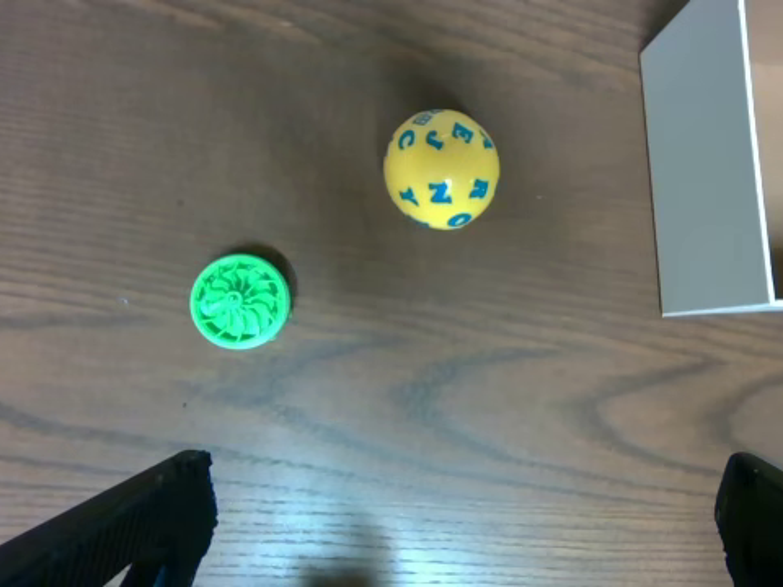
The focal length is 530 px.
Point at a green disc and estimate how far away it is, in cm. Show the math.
Position in the image: (240, 300)
Endpoints: (190, 301), (291, 301)
Size in pixels = 291 − 190 = 101 px
Physical size ≈ 5.3 cm
Depth = focal length × physical size / size in pixels = 530 × 5.3 / 101 = 27.8 cm
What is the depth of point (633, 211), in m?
0.36
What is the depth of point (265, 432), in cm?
30.5
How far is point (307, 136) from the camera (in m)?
0.33
